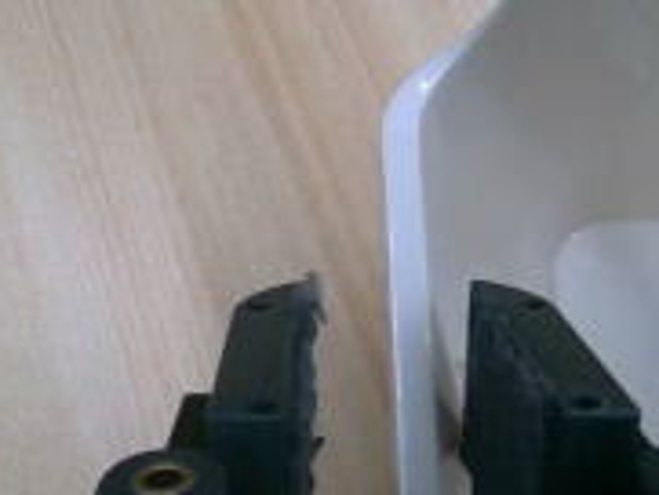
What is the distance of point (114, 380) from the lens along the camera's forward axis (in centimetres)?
16.2

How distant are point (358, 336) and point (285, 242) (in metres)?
0.03

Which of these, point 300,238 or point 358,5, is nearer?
point 300,238

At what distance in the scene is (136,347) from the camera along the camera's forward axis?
165 millimetres

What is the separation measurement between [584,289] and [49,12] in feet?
0.48

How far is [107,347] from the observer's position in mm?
165

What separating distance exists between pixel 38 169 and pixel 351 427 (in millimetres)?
93

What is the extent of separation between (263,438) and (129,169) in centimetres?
12.2

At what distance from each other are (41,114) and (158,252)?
4.7cm

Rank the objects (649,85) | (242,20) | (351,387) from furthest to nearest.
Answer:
(242,20)
(351,387)
(649,85)

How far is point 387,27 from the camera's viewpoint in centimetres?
20.2

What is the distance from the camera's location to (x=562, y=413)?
73 millimetres

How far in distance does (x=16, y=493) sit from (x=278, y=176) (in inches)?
3.43

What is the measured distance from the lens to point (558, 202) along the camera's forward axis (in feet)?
0.57

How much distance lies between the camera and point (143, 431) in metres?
0.16

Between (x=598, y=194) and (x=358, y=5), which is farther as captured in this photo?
(x=358, y=5)

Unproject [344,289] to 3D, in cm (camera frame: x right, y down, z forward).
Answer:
(0.3, 0.9, 17.2)

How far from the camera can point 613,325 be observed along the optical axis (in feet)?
0.56

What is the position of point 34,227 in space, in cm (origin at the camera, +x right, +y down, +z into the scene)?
(-6.6, -0.4, 17.6)

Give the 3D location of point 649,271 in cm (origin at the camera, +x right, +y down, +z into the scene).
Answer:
(7.1, 0.5, 17.6)

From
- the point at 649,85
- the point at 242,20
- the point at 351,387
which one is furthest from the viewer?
the point at 242,20

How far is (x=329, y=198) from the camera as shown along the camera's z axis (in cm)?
18.1
